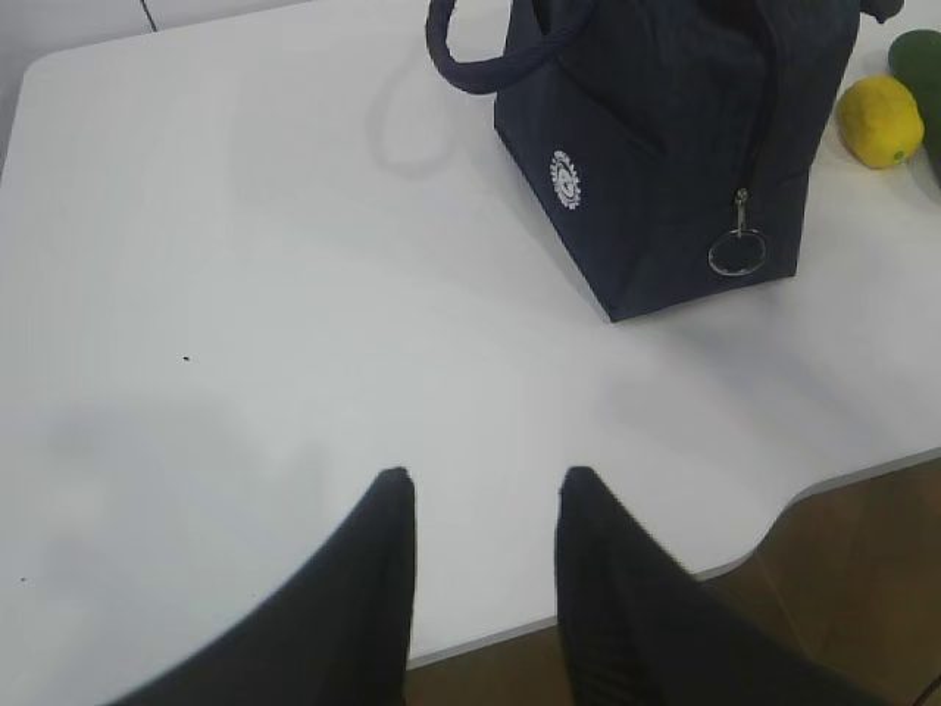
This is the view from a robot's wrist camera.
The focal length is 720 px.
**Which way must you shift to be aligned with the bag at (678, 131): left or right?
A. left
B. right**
B

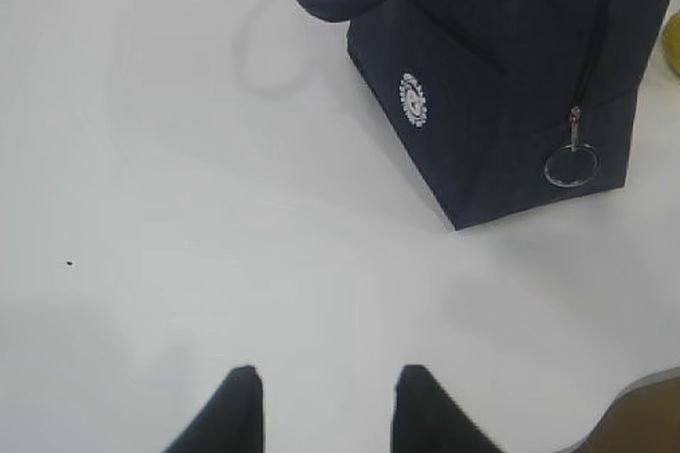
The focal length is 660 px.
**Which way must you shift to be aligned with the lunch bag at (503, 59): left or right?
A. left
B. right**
B

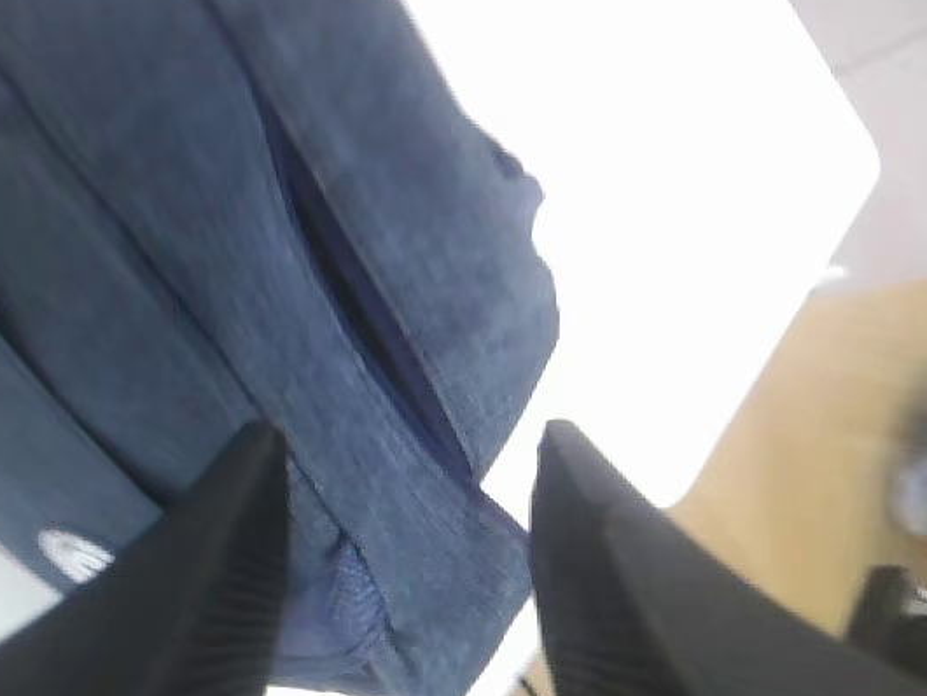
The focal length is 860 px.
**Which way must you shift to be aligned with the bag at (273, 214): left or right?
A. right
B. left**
B

